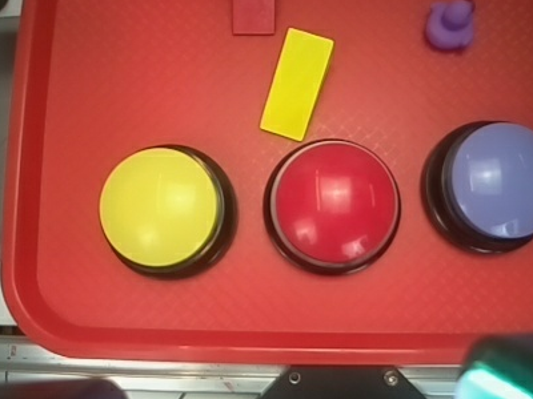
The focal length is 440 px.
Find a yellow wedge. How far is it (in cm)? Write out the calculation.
Position in the image: (297, 83)
Opposite edges: (281, 134), (312, 33)
Span in the image = √((312 - 281)² + (134 - 33)²) = 106 px
Real span ≈ 6.7 cm
Depth = focal length × real span / span in the image = 440 × 6.7 / 106 = 27.8 cm
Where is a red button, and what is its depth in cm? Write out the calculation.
Position in the image: (333, 204)
Opposite edges: (333, 140), (333, 273)
Span in the image = 273 - 140 = 133 px
Real span ≈ 8.2 cm
Depth = focal length × real span / span in the image = 440 × 8.2 / 133 = 27.1 cm
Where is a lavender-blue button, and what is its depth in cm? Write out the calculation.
Position in the image: (496, 182)
Opposite edges: (502, 123), (502, 242)
Span in the image = 242 - 123 = 119 px
Real span ≈ 7.4 cm
Depth = focal length × real span / span in the image = 440 × 7.4 / 119 = 27.4 cm
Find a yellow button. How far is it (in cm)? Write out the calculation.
Position in the image: (163, 209)
Opposite edges: (99, 207), (217, 207)
Span in the image = 217 - 99 = 118 px
Real span ≈ 7.3 cm
Depth = focal length × real span / span in the image = 440 × 7.3 / 118 = 27.2 cm
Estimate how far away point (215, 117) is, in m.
0.296
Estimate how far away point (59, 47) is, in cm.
29.8
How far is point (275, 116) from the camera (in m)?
0.289
